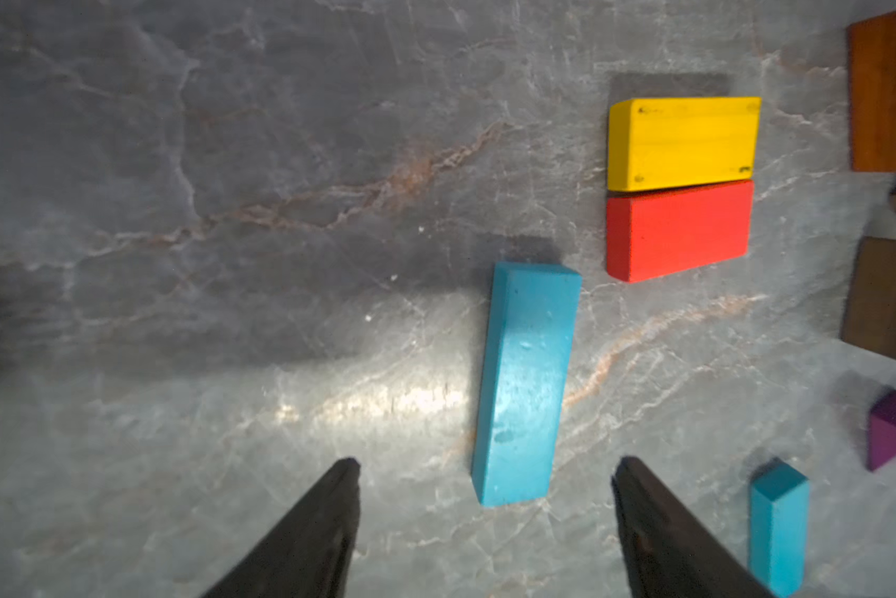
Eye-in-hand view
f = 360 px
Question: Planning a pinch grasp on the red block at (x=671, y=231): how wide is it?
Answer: 31 millimeters

